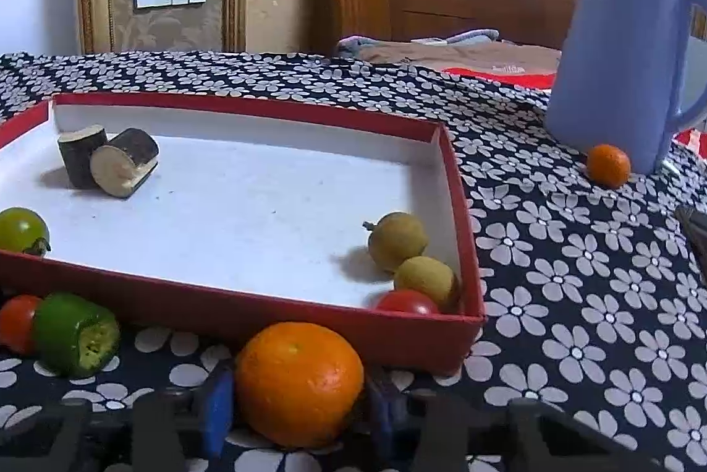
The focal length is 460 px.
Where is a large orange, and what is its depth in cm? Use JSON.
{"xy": [300, 385], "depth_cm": 12.2}
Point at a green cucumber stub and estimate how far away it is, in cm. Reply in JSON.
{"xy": [78, 335], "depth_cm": 15.7}
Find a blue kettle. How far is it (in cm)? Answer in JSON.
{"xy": [622, 54], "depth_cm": 34.5}
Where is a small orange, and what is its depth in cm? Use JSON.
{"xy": [609, 165], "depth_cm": 33.4}
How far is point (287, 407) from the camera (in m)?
0.121
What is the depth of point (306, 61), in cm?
59.3
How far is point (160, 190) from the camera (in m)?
0.280
